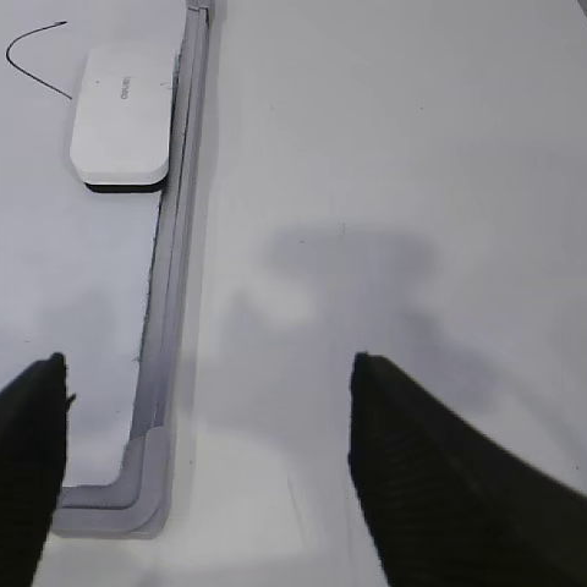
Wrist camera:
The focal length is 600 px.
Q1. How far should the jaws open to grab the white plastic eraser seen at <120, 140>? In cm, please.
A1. approx. 6.0 cm

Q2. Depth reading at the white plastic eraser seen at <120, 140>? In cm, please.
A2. approx. 37.0 cm

